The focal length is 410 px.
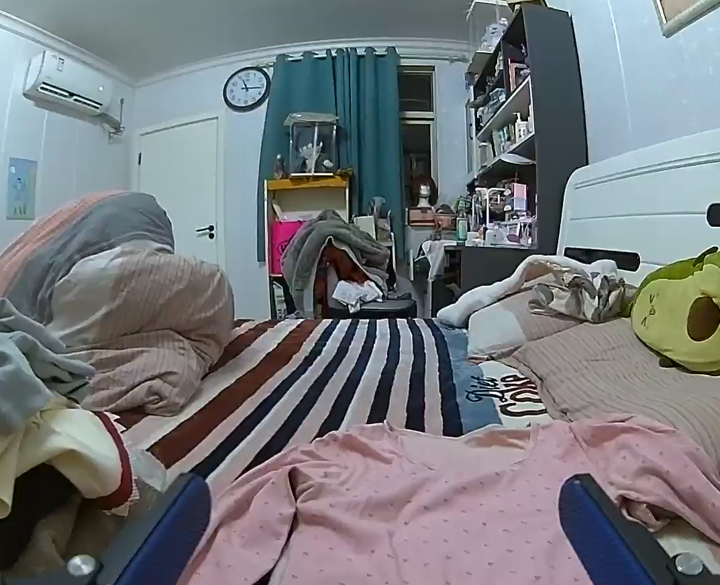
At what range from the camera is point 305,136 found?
9.704ft

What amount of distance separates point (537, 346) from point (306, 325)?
82.5 cm

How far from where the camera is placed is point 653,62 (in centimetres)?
96.5

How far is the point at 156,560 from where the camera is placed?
7.0 cm

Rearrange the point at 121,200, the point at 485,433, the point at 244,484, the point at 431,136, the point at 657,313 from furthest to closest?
1. the point at 431,136
2. the point at 121,200
3. the point at 657,313
4. the point at 485,433
5. the point at 244,484

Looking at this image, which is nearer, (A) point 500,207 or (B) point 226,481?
(B) point 226,481

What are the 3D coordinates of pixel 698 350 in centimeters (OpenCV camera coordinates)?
(57.9, 7.4, 52.6)

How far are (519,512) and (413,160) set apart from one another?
123.29 inches

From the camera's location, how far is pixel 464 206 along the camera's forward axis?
2.97m

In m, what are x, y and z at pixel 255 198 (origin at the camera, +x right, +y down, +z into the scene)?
(-0.841, -0.775, 3.226)

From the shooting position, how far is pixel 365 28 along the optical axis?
2.82 m

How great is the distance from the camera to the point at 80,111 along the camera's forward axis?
7.993 ft

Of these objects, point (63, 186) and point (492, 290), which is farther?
point (63, 186)

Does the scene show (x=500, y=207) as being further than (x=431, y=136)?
No

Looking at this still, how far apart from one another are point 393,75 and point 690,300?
116.97 inches

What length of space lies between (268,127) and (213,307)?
8.433 ft

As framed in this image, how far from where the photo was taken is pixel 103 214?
0.84 m

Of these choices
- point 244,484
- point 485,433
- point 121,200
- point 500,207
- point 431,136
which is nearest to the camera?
point 244,484

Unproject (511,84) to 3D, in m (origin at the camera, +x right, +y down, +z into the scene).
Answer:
(0.766, -1.134, 1.880)

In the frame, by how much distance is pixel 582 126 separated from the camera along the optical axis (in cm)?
153.9

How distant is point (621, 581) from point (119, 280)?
0.88 m

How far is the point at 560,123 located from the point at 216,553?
6.149ft

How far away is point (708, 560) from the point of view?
215 mm
